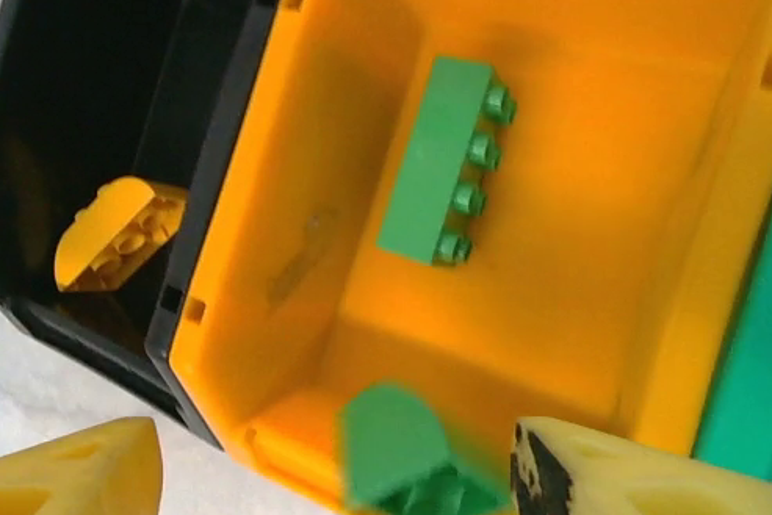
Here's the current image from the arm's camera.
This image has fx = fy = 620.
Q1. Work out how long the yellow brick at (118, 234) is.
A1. Roughly 6.3 centimetres.

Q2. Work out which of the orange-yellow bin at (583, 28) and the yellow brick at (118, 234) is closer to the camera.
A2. That would be the orange-yellow bin.

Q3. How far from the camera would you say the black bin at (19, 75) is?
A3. 22.9 centimetres, roughly.

